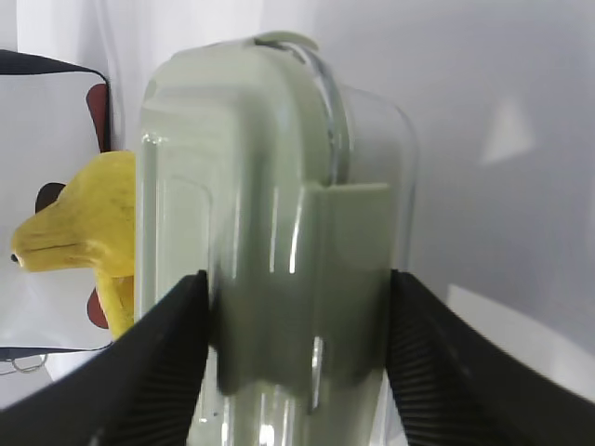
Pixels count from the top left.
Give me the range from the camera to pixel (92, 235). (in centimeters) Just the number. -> 25
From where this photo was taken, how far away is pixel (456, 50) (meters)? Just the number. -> 0.14
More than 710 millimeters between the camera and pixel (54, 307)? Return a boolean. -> False
